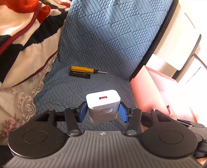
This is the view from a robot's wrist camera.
Looking at the white USB charger at x=103, y=105 and the blue quilted cushion at x=110, y=42, the camera sits closer to the white USB charger.
Between the surface at x=88, y=160 and the surface at x=103, y=39, the one more in the foreground is the surface at x=88, y=160.
The scene depth at the surface at x=169, y=136 is 4.7 centimetres.
The depth of the surface at x=176, y=105 is 43.8 centimetres.
Measured from the camera, the farther of the surface at x=142, y=51 and the surface at x=184, y=80 is the surface at x=184, y=80.
In this image, the depth of the surface at x=43, y=54 is roughly 22.2 centimetres.
The blue quilted cushion at x=110, y=42 and the white USB charger at x=103, y=105 sit about 29.9 centimetres from each other.
